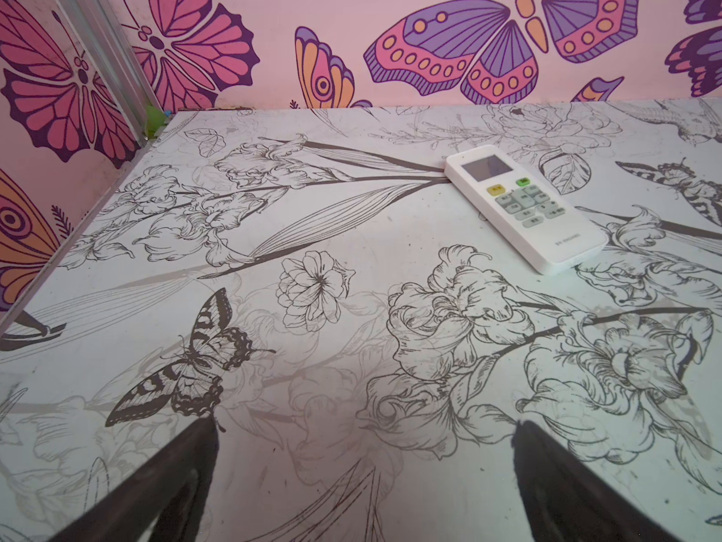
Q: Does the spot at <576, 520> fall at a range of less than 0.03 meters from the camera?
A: Nope
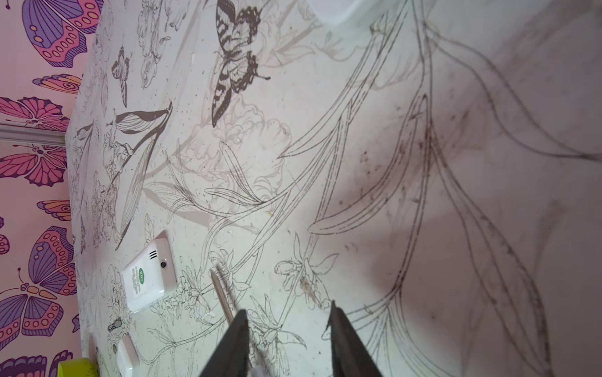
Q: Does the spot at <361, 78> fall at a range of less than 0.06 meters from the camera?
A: Nope
